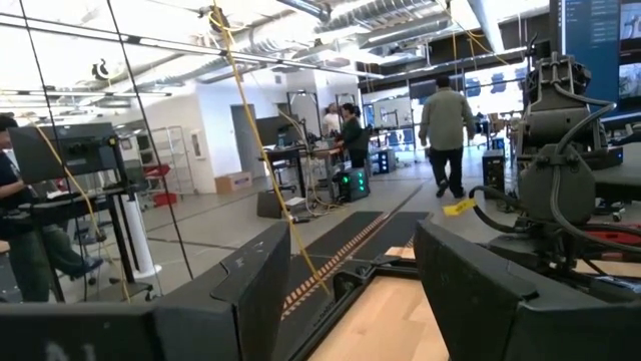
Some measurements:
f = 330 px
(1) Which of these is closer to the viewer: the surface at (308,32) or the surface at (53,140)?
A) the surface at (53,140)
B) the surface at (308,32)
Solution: A
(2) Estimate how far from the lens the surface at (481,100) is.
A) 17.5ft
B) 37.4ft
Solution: A
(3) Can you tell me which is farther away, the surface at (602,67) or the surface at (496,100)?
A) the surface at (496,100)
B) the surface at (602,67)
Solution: A
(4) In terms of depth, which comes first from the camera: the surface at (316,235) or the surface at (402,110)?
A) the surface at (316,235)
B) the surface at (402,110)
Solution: A
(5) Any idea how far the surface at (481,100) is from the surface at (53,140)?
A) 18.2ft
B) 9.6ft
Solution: A
